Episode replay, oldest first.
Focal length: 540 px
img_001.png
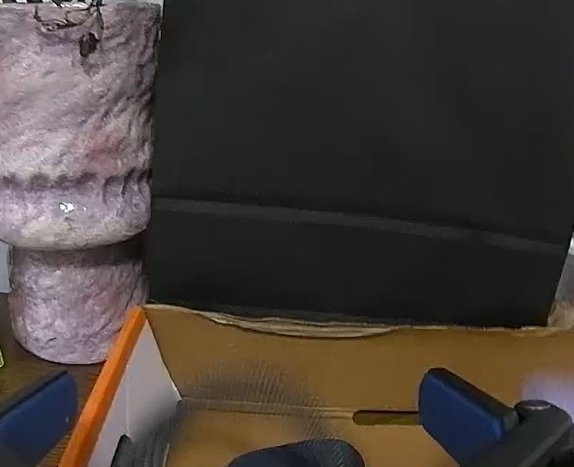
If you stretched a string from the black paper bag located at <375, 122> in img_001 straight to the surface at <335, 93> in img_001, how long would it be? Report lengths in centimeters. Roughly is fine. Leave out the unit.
3
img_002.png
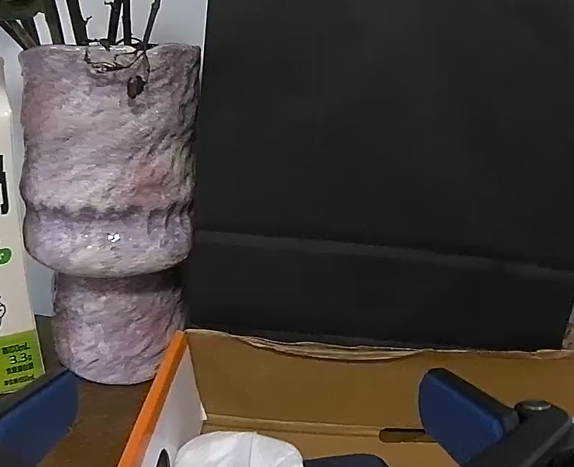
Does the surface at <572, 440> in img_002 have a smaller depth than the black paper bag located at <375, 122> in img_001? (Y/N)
Y.
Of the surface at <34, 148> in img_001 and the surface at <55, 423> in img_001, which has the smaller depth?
surface at <55, 423> in img_001
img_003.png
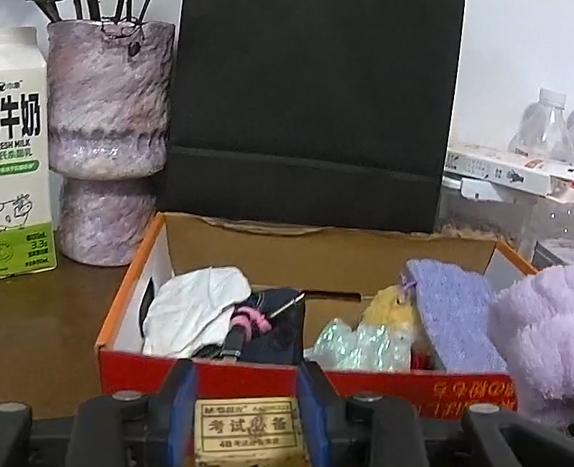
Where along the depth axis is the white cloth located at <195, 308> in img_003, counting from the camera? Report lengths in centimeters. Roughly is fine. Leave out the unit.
36
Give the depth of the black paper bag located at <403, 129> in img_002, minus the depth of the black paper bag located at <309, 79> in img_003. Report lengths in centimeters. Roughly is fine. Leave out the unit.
-16
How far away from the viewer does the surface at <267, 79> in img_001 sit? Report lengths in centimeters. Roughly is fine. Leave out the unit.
28
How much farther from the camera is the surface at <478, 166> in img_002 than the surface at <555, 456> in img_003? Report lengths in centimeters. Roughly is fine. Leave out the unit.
22
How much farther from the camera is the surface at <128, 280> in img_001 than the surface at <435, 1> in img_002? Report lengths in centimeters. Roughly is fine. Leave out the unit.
7
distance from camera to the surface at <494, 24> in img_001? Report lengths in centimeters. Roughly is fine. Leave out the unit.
26
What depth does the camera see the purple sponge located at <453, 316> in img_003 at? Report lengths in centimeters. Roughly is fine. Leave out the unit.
37
